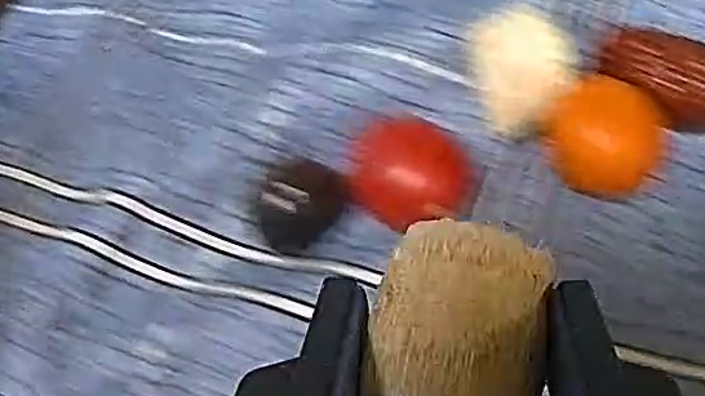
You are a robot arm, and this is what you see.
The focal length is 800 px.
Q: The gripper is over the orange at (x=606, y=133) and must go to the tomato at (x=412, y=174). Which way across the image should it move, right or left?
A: Left
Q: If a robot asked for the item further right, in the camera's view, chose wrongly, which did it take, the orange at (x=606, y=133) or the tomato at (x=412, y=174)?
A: The tomato
